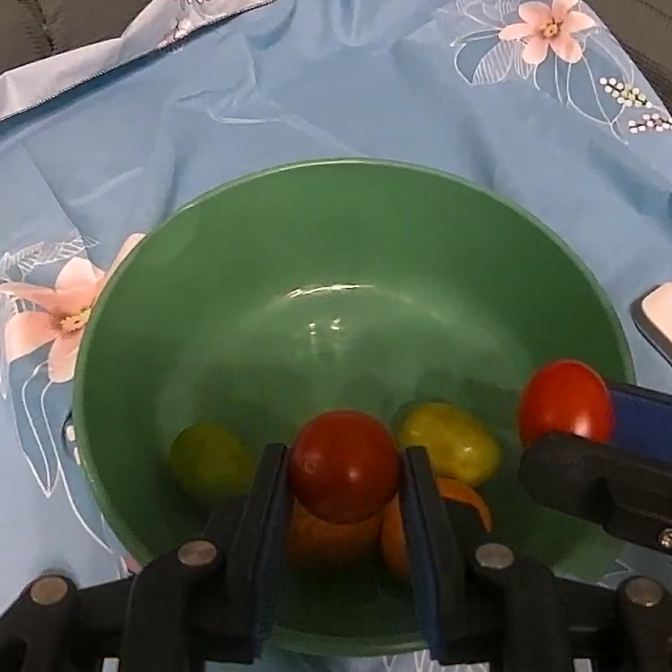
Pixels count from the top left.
Looking at the image, the red tomato located at column 343, row 455 is positioned relative to the blue floral cloth located at column 320, row 46 in this vertical direction: down.
Carrying the red tomato located at column 343, row 455 to the yellow fruit located at column 460, row 448 means a horizontal move to the right in the frame.
The depth of the red tomato located at column 343, row 455 relative to the green bowl located at column 374, row 287, from the camera's perspective: closer.
Pushing the red tomato located at column 343, row 455 to the blue floral cloth located at column 320, row 46 moves it, in depth from the camera, farther
